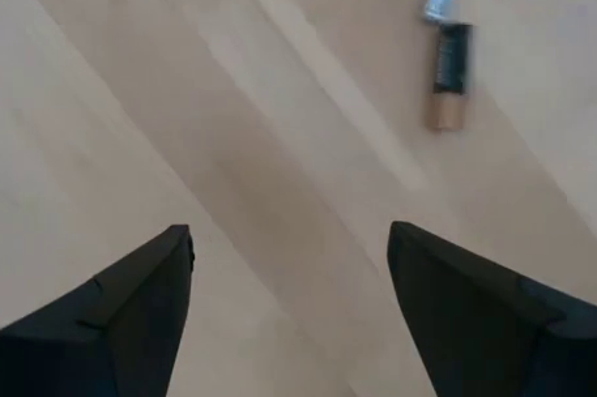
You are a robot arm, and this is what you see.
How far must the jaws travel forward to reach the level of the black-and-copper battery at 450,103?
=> That'd be 95 mm.
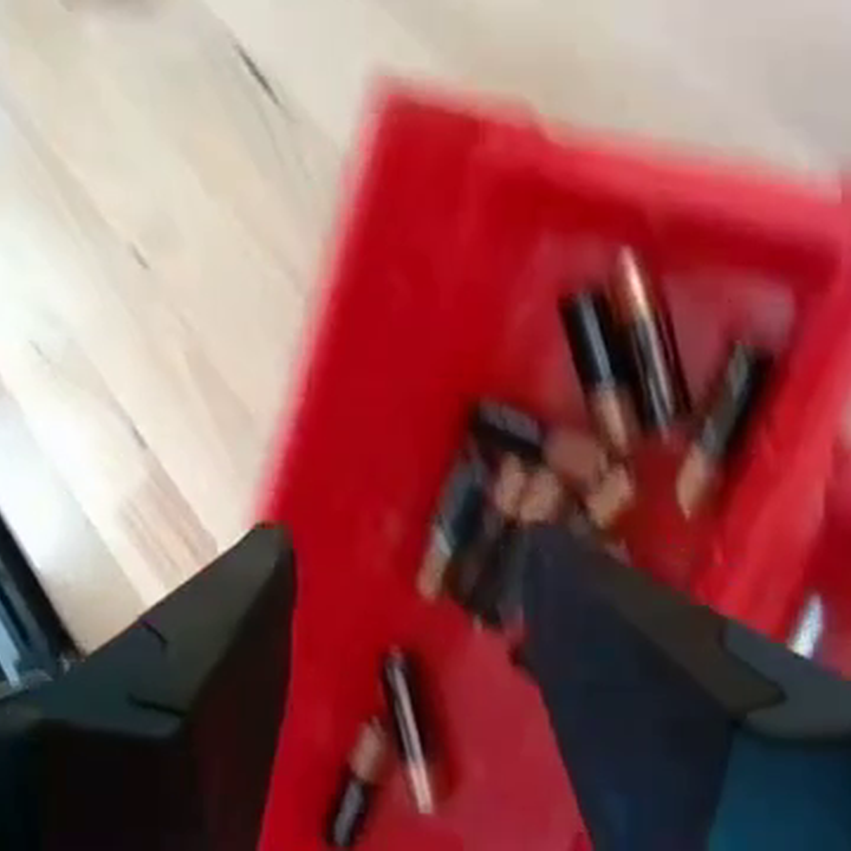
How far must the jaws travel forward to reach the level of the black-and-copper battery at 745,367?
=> That'd be 107 mm.
